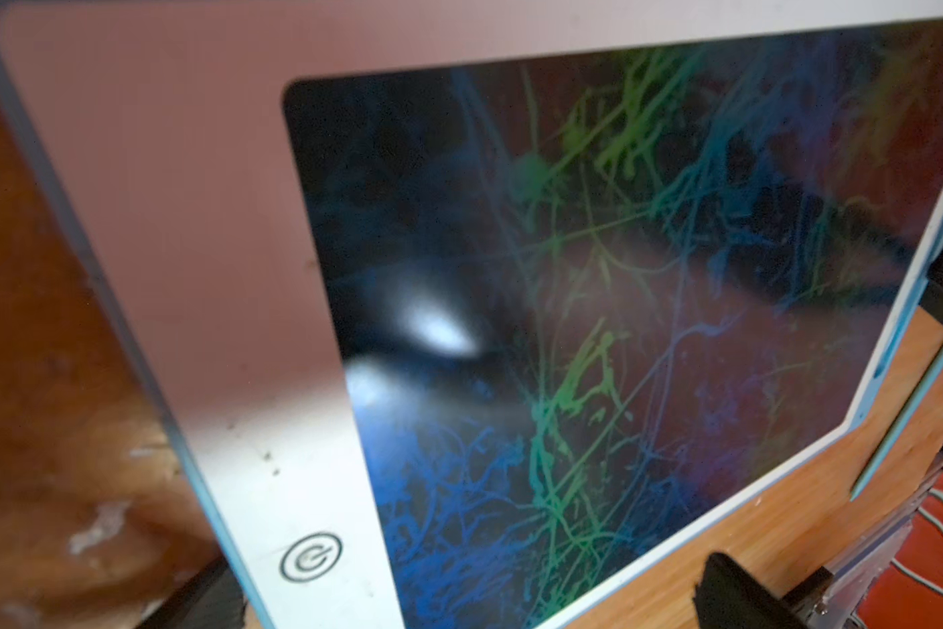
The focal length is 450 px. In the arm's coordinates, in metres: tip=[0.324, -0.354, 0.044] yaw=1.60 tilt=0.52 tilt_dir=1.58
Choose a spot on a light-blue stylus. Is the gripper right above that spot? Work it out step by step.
Light-blue stylus: pixel (904, 421)
Spot straight below the gripper: (425, 509)
Gap right in the picture ≈ 0.330 m
Gap up in the picture ≈ -0.100 m, after correcting for the viewing angle (in raw pixels, the point is above the landing spot)
Picture right, in the arm's axes = (cos(yaw), sin(yaw)) = (cos(1.60), sin(1.60)) = (-0.029, 1.000)
Picture up, in the arm's axes = (-sin(yaw), cos(yaw)) = (-1.000, -0.029)
Move = gap right × picture right + gap up × picture up = 0.330 × (-0.029, 1.000) + (-0.100) × (-1.000, -0.029) = (0.090, 0.333) m
Target = tip + move = (0.324, -0.354) + (0.090, 0.333) = (0.414, -0.021) m
Length of the move = √(0.090² + 0.333²) = 0.345 m
Lined up (within 0.02 m)? 0.345 ≥ 0.02, so no
